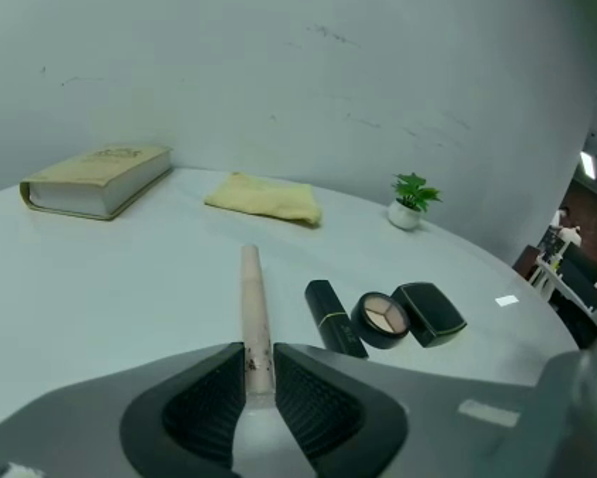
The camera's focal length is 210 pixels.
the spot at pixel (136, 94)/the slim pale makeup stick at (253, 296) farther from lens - The spot at pixel (136, 94).
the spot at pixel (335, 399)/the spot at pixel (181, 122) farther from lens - The spot at pixel (181, 122).
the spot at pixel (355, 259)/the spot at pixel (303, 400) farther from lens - The spot at pixel (355, 259).
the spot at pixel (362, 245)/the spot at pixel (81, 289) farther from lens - The spot at pixel (362, 245).
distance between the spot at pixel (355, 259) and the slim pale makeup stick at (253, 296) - 16.8 cm.
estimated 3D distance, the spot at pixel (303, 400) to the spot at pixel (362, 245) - 24.8 cm.
